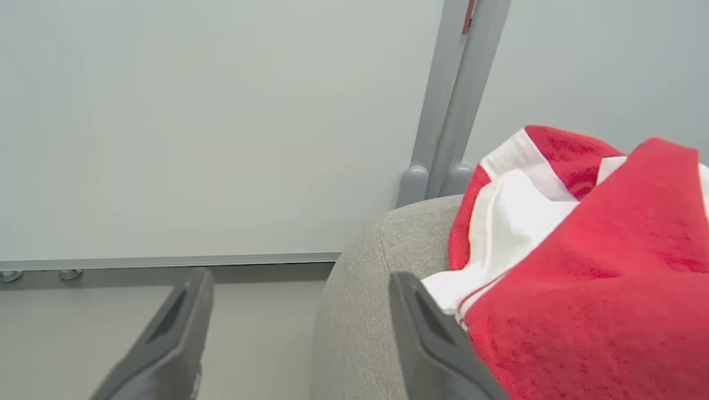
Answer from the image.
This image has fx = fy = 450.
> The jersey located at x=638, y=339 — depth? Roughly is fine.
About 146 mm.
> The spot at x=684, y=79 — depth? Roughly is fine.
About 677 mm.
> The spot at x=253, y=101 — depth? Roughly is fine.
About 569 mm.
